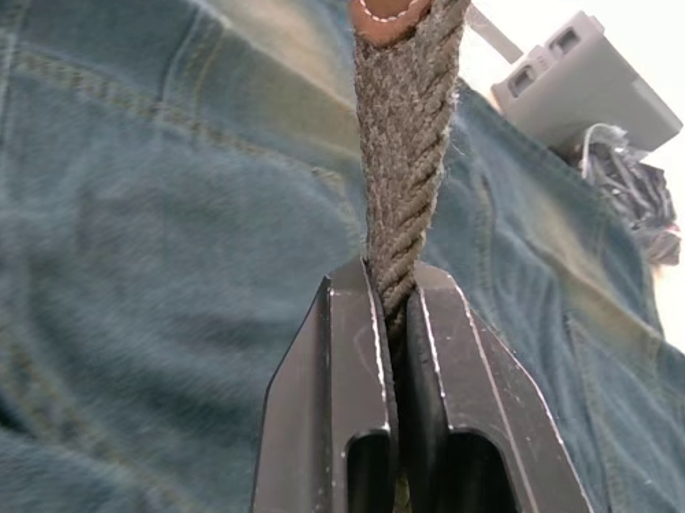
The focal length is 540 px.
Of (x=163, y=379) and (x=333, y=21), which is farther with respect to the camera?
(x=333, y=21)

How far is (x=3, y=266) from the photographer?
0.121 m

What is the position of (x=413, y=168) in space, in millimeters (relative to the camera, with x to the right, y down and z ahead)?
(10, -12, 74)

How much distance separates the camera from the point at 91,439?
110mm

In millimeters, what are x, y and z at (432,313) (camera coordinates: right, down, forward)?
(12, 8, 73)

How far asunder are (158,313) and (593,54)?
465 mm

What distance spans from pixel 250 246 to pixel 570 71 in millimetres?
411

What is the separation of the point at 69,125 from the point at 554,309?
27.1cm

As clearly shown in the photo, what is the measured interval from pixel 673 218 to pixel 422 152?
55.2 cm

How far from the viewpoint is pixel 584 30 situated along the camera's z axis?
0.475 m

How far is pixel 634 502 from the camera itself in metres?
0.263

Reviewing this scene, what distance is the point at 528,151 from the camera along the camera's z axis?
446 mm

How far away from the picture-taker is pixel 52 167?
0.481 ft

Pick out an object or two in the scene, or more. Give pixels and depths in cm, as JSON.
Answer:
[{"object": "belt", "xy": [410, 147], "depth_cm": 7.4}]

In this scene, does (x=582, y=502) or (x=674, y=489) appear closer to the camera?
(x=582, y=502)

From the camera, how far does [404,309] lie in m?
0.078

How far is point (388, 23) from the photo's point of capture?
78mm

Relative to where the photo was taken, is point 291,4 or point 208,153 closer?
point 208,153
